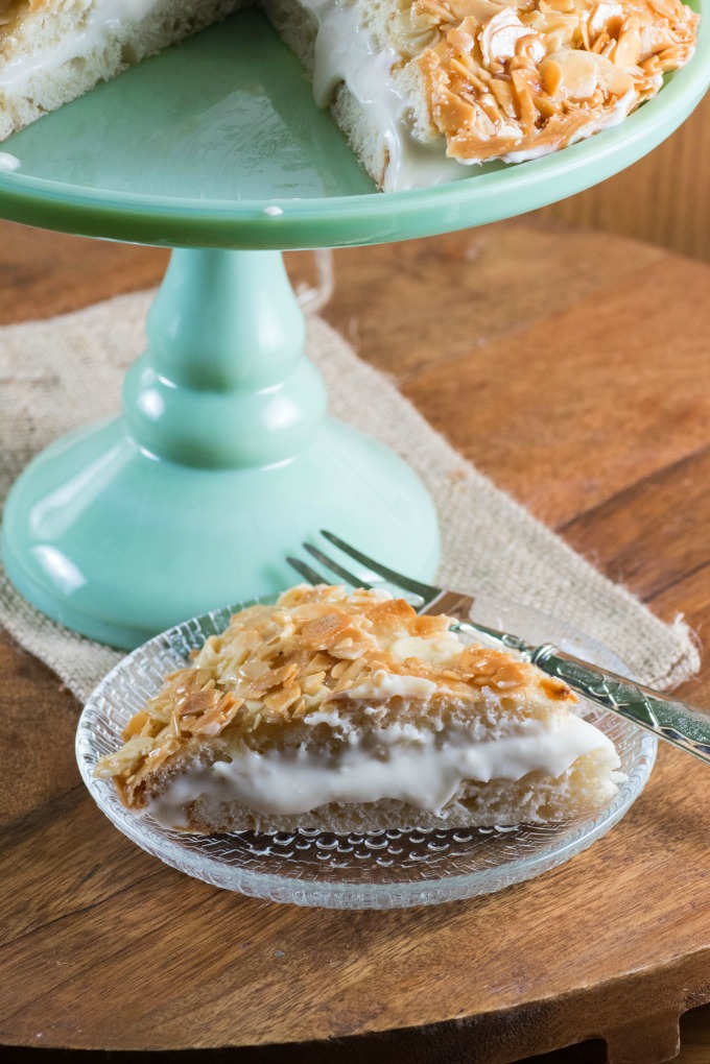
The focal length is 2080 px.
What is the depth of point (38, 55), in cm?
62.0
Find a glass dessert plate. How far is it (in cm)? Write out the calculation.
Pixel: (358, 855)
Opposite edges: (90, 788), (621, 813)
Size in the image = √((621 − 90)² + (813 − 788)²) = 532 px
Real size ≈ 14.8 cm
Depth = focal length × real size / size in the image = 2080 × 14.8 / 532 = 57.9 cm
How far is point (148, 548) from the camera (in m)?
0.699
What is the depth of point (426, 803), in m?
0.579
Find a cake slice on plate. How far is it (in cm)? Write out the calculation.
Pixel: (356, 730)
Opposite edges: (129, 722), (611, 743)
Size in the image = √((611 − 129)² + (743 − 722)²) = 482 px
Real size ≈ 13.4 cm
Depth = focal length × real size / size in the image = 2080 × 13.4 / 482 = 57.8 cm
